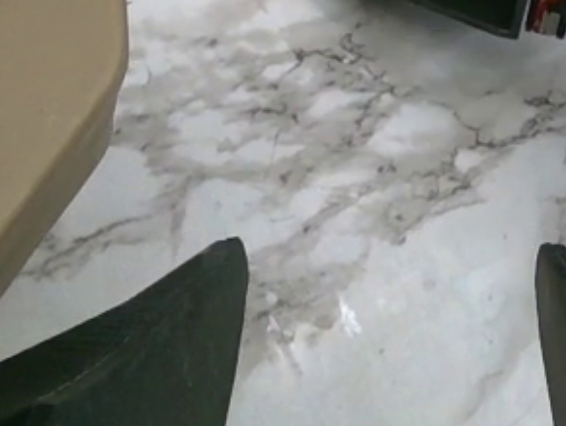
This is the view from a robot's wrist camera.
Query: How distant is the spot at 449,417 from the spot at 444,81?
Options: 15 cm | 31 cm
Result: 15 cm
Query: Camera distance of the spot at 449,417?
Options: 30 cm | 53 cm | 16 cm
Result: 30 cm
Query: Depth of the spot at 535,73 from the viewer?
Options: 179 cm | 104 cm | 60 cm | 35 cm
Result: 35 cm
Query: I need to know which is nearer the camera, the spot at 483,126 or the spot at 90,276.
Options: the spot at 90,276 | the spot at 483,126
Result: the spot at 90,276
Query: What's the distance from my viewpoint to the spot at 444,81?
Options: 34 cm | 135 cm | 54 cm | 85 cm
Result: 34 cm
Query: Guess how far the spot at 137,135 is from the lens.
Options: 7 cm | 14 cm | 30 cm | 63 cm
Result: 30 cm
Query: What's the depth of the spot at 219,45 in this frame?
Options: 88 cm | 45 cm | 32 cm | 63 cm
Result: 32 cm
